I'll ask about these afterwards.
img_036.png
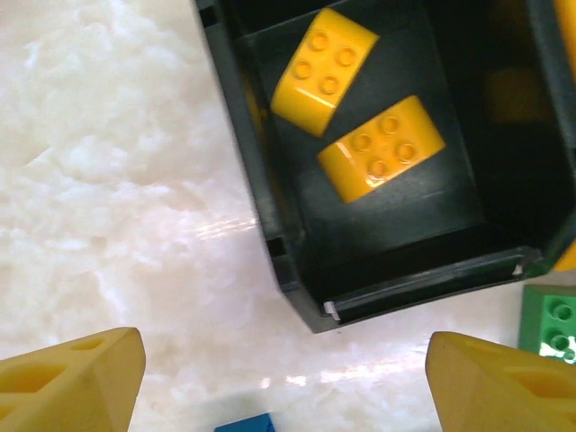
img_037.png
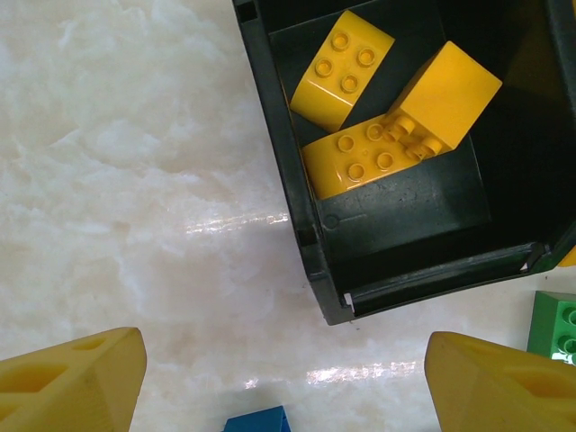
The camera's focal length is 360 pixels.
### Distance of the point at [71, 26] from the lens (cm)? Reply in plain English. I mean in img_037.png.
From the look of it, the point at [71, 26] is 21.8 cm from the camera.

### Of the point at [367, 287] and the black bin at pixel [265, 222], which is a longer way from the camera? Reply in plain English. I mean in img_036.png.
Comparing the black bin at pixel [265, 222] and the point at [367, 287], the more distant object is the point at [367, 287].

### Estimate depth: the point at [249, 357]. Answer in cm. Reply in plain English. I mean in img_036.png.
From where the picture was taken, the point at [249, 357] is about 22.3 cm away.

